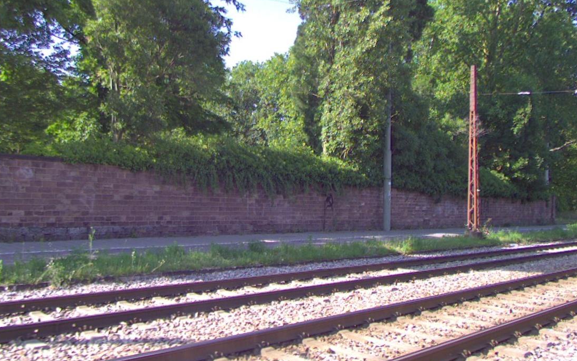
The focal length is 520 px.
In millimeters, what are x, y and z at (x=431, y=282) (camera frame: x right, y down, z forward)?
(2647, 1866, 10241)

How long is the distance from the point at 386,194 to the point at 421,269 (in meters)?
13.6

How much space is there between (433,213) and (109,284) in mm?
24498

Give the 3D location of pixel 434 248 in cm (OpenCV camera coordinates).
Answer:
(477, 218, 1816)

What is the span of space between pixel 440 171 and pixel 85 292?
83.5 ft

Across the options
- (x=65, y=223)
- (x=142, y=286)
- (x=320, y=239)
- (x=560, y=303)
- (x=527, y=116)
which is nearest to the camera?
(x=142, y=286)

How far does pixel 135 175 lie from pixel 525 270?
36.3 feet

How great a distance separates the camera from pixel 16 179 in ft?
43.9

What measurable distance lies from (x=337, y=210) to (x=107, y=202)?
1142 centimetres

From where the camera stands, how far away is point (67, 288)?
8252 millimetres

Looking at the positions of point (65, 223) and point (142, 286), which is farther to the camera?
point (65, 223)

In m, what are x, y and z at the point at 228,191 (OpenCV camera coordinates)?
(-2.23, 0.37, 19.13)

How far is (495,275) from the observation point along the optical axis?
11908 mm

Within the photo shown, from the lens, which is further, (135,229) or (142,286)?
(135,229)

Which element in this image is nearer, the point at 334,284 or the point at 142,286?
the point at 142,286

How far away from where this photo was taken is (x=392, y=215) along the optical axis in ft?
90.2

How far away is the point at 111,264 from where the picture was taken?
9744 mm

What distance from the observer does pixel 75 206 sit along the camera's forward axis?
14.7 m

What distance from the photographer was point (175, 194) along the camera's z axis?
57.2 ft

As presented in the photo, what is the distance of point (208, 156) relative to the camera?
1824cm

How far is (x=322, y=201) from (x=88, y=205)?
11.1 metres

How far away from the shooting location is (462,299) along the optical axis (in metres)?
8.68

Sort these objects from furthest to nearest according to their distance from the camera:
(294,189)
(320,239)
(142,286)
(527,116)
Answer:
1. (527,116)
2. (294,189)
3. (320,239)
4. (142,286)
